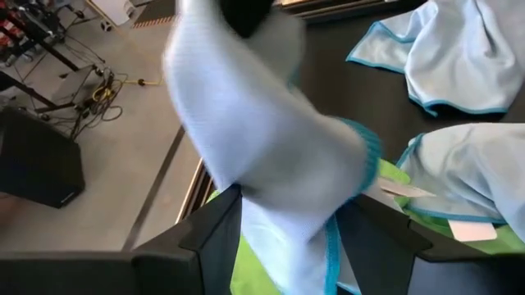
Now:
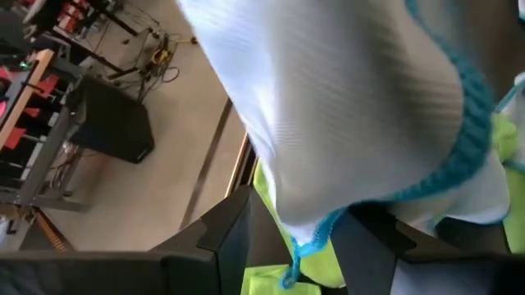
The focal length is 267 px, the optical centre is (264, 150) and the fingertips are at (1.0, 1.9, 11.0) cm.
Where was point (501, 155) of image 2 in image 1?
[400, 200]
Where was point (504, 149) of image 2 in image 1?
[403, 196]
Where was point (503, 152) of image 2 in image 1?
[402, 199]
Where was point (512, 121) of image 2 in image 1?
[407, 174]
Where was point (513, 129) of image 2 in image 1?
[408, 180]
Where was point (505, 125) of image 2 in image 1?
[403, 177]
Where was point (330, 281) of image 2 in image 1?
out of view
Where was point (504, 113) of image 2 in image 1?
[402, 168]
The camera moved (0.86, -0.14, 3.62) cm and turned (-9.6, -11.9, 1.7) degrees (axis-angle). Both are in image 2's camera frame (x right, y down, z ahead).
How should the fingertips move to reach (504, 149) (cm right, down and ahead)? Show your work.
Match in image 1: (403, 196)
Lens distortion: small, but the shift is too small to rely on once the turn is undone
Depth by eye ≈ 24.4 cm
Right of the camera ≈ 22.2 cm
Down from the camera ≈ -0.1 cm
Offset = (right, down, depth) - fingertips = (22.2, -0.1, 24.4) - (1.0, 1.9, 11.0) = (21.2, -2.0, 13.4) cm
Between the fingers? no
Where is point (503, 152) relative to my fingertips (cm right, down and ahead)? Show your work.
Match in image 1: (402, 199)
Lens distortion: small
With the camera's turn undone = (402, 199) rotated by (9.6, 11.9, -1.7) degrees = (480, 152)
Parallax in x = 480 - 503 = -23 px
Pixels from centre = 480 - 264 = 216 px
Depth = (focal length * move right - pixels from centre * move ahead) / parallax = (267 * 0.86 - 216 * 3.62) / (-23) = (229.62 - 781.92) / (-23) = -552.3 / (-23) = 24.0 cm
Right of the camera ≈ 21.7 cm
Down from the camera ≈ 0.2 cm
Offset = (right, down, depth) - fingertips = (21.7, 0.2, 24.0) - (1.0, 1.9, 11.0) = (20.7, -1.7, 13.0) cm
Between the fingers? no
